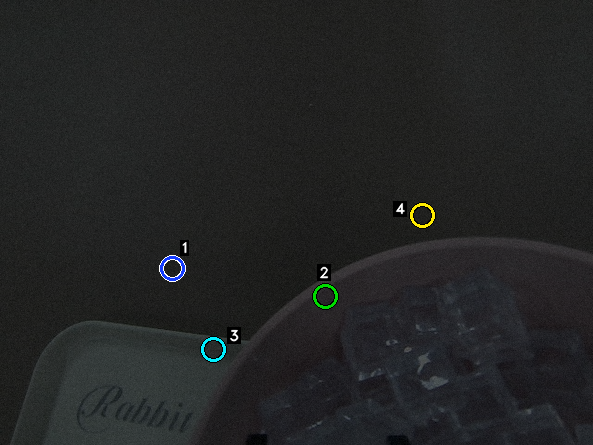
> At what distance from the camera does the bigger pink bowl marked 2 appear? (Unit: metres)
About 0.156 m
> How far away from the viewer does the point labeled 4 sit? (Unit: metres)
About 0.261 m
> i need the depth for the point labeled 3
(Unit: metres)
About 0.256 m
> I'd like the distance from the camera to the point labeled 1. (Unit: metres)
About 0.284 m
